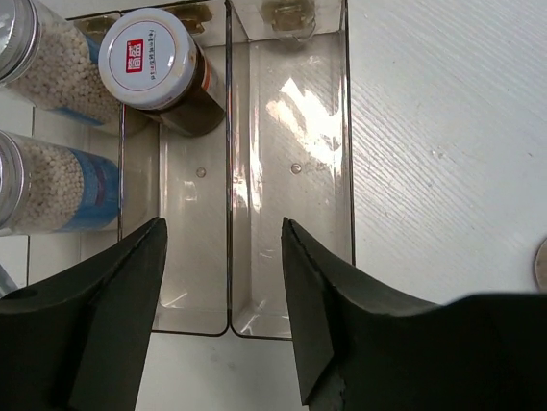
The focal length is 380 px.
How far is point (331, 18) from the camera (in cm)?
27.8
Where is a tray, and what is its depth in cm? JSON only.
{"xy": [214, 222], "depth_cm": 31.1}
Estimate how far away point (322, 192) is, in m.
0.293
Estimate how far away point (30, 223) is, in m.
0.208
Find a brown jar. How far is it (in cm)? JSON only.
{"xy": [153, 66], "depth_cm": 22.5}
